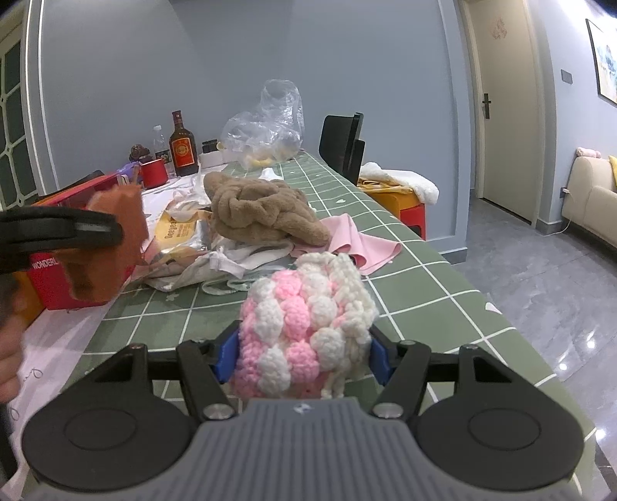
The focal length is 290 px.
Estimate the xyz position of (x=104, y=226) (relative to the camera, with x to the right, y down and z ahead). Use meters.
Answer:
(-0.098, -0.016, 0.116)

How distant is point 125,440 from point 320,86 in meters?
1.263

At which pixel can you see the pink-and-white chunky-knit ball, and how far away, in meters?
[305, 328], 0.112 meters

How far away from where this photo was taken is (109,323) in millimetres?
211

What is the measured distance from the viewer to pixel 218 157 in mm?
1037

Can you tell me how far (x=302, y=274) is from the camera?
0.139m

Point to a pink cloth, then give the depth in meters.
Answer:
[359, 247], 0.239 meters

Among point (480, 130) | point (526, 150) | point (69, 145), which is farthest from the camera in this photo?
point (480, 130)

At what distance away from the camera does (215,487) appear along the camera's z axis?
0.115 ft

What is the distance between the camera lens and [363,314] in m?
0.115

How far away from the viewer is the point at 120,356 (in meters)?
0.076

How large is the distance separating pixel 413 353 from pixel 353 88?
1252 millimetres

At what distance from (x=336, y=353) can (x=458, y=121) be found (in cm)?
150.2

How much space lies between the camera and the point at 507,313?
1105 millimetres

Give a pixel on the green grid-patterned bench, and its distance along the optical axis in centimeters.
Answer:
(390, 278), 22.1 centimeters

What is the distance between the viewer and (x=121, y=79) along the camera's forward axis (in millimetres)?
875

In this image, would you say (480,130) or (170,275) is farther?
(480,130)

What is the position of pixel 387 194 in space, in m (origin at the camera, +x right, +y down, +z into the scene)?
(0.289, -0.228, 0.960)

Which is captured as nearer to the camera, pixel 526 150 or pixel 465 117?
pixel 465 117
